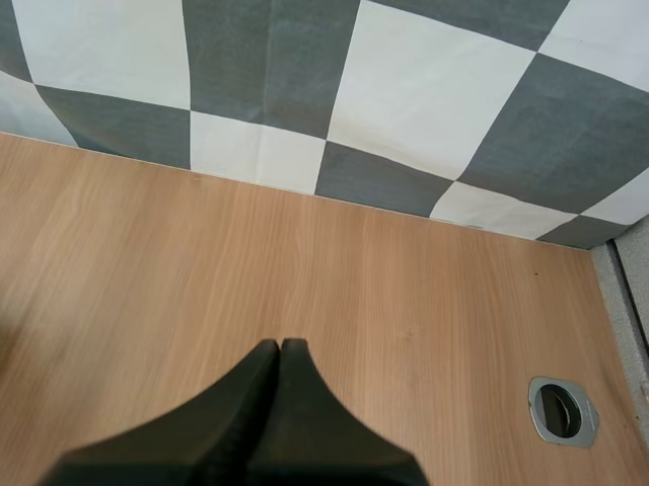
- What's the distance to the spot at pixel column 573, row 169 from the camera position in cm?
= 40.6
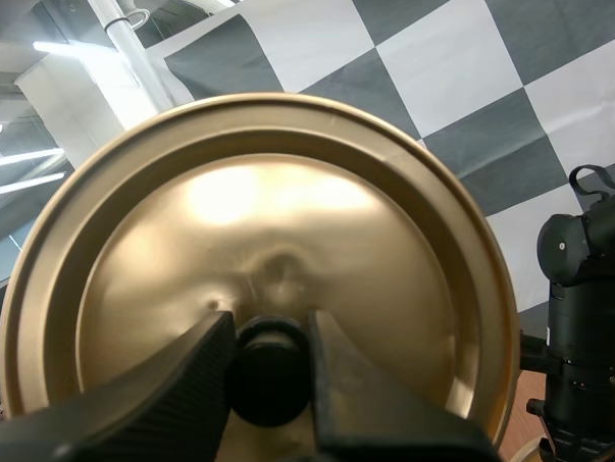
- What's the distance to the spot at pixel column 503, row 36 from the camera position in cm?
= 54.2
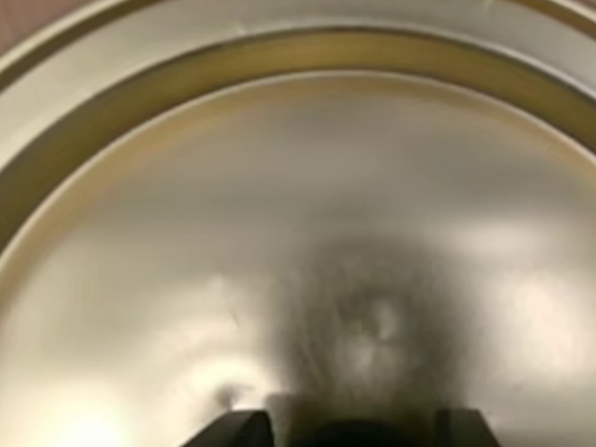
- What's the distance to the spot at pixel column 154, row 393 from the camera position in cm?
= 14.6
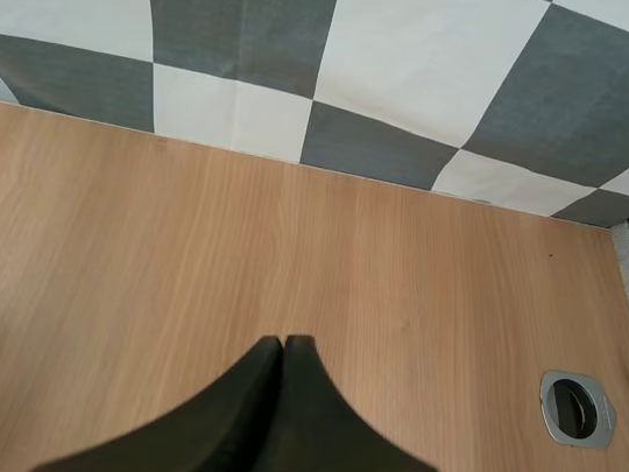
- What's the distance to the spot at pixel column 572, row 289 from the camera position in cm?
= 49.4
